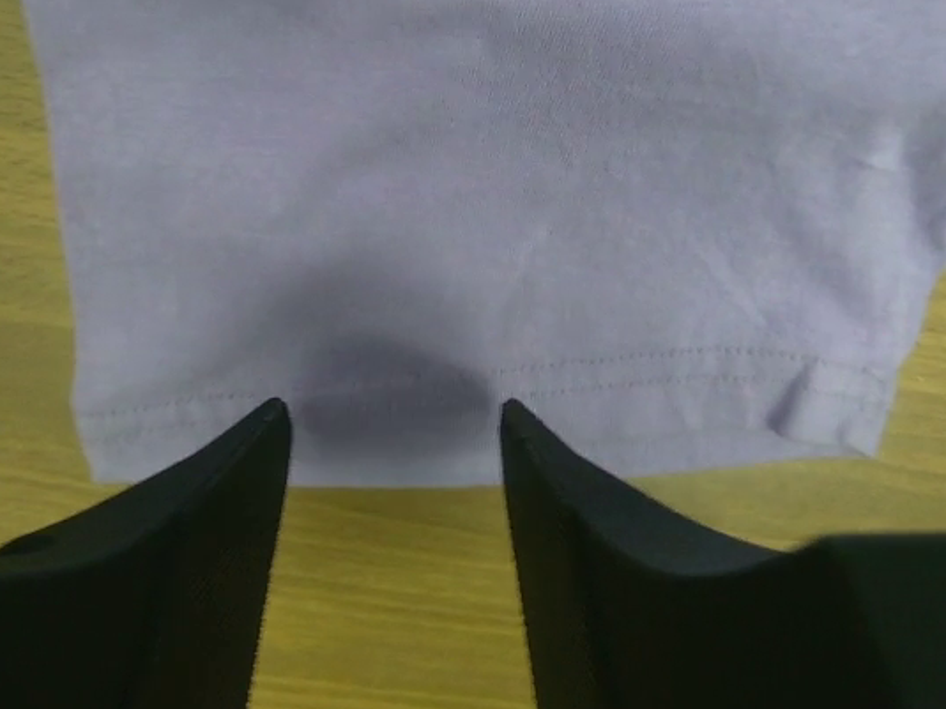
end effector lateral offset to the cloth @ (621, 163): Right: 5 centimeters.
the cloth @ (621, 163) distance along gripper axis: 4 centimeters.
